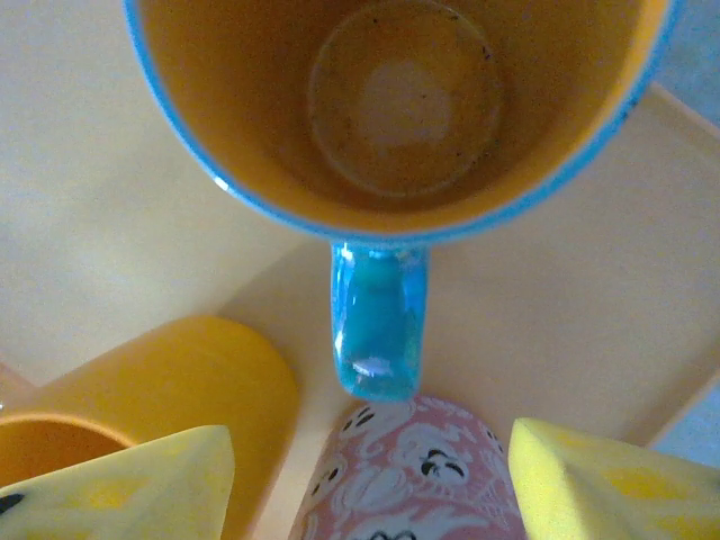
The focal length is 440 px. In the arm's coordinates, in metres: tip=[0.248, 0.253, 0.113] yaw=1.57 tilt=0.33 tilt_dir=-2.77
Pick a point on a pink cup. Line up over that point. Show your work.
Pink cup: pixel (411, 478)
Where the gripper would land: (397, 326)
Offset right in the image ≈ 0.007 m
Offset up in the image ≈ -0.030 m
Image right, in the arm's axes = (cos(yaw), sin(yaw)) = (cos(1.57), sin(1.57)) = (0.001, 1.000)
Image up, in the arm's axes = (-sin(yaw), cos(yaw)) = (-1.000, 0.001)
Move = offset right × image right + offset up × image up = 0.007 × (0.001, 1.000) + (-0.030) × (-1.000, 0.001) = (0.030, 0.007) m
New position = tip + move = (0.248, 0.253) + (0.030, 0.007) = (0.278, 0.260) m
Length of the move = √(0.030² + 0.007²) = 0.031 m
Lined up to begin with (within 0.02 m)? 0.031 ≥ 0.02, so no
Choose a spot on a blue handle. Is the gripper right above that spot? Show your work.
Blue handle: pixel (377, 321)
Where the gripper would land: (397, 326)
Offset right in the image ≈ 0.002 m
Offset up in the image ≈ 0.027 m
Image right, in the arm's axes = (cos(yaw), sin(yaw)) = (cos(1.57), sin(1.57)) = (0.001, 1.000)
Image up, in the arm's axes = (-sin(yaw), cos(yaw)) = (-1.000, 0.001)
Move = offset right × image right + offset up × image up = 0.002 × (0.001, 1.000) + 0.027 × (-1.000, 0.001) = (-0.027, 0.002) m
New position = tip + move = (0.248, 0.253) + (-0.027, 0.002) = (0.221, 0.255) m
Length of the move = √((-0.027)² + 0.002²) = 0.027 m
Lined up (within 0.02 m)? 0.027 ≥ 0.02, so no
